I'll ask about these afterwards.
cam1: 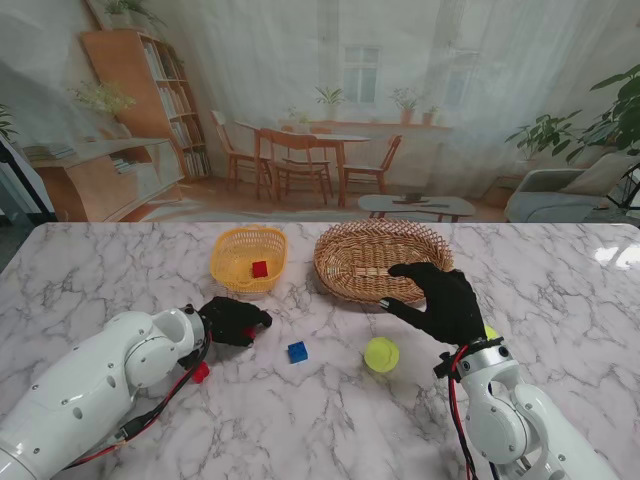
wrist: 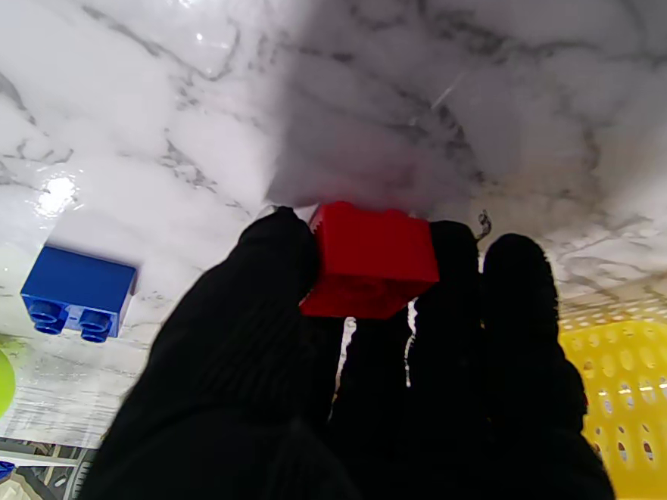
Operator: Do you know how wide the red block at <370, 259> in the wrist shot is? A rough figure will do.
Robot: about 3cm
